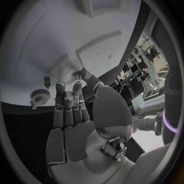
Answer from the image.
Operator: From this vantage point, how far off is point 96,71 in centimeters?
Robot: about 17.3cm
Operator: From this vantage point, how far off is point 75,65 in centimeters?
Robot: about 10.7cm
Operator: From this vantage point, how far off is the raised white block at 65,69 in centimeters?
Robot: about 9.6cm
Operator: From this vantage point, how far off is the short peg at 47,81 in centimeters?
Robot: about 8.6cm
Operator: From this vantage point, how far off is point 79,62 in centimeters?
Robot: about 11.1cm
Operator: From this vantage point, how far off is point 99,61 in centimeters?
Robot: about 13.2cm
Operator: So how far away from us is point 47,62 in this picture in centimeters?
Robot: about 6.6cm
